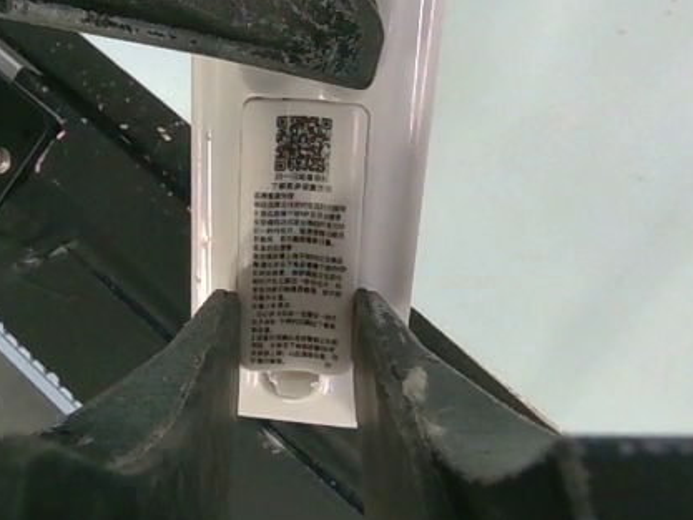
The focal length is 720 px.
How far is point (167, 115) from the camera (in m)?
0.379
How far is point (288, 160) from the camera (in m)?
0.141
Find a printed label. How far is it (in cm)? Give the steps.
Location: (303, 135)
Opposite edges: (298, 370), (305, 101)
Span in pixels = √((305 − 298)² + (370 − 101)²) = 269 px
Physical span ≈ 5.6 cm
Distance from the camera = focal length × physical span ÷ span in pixels = 720 × 5.6 ÷ 269 = 15.0 cm
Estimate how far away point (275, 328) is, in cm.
15.0
